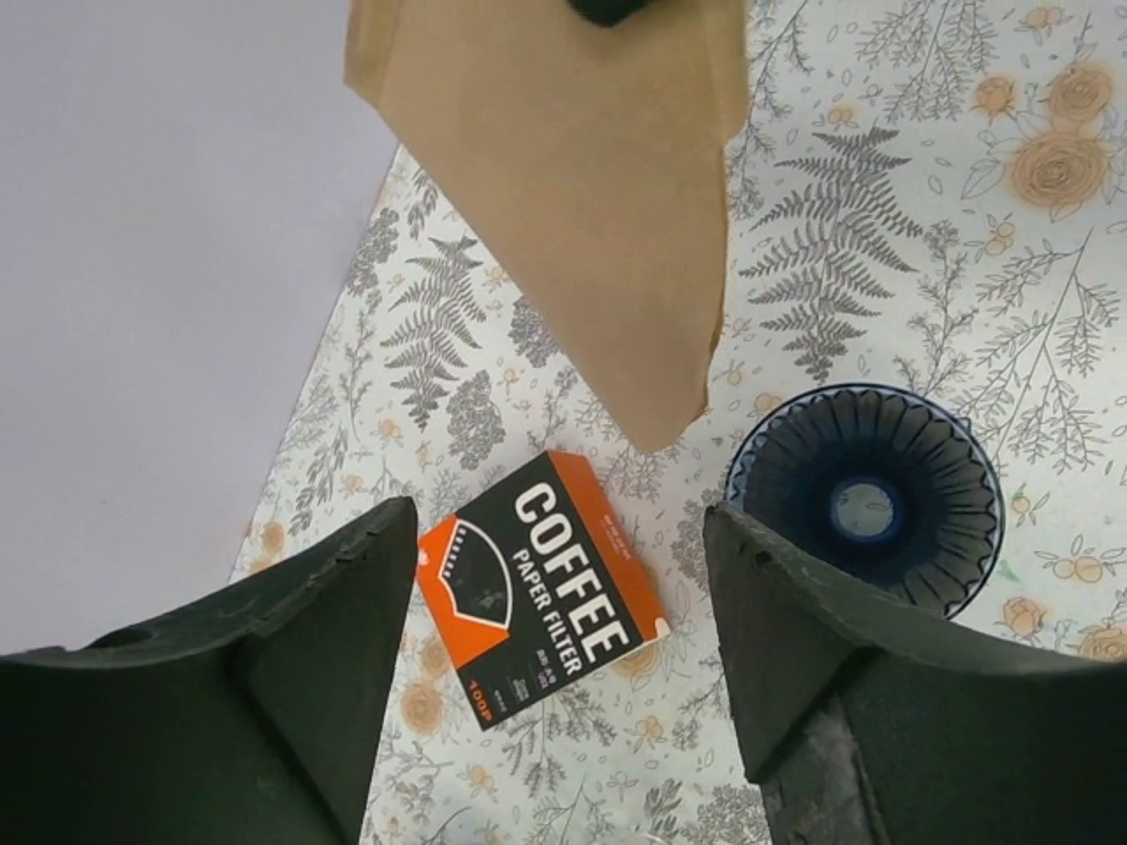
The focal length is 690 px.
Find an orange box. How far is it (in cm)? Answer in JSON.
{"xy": [534, 585], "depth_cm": 41.8}
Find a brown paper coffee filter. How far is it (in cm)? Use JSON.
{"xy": [573, 136], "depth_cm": 10.3}
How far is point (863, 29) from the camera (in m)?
0.418
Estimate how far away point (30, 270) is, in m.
0.414
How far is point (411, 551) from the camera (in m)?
0.147
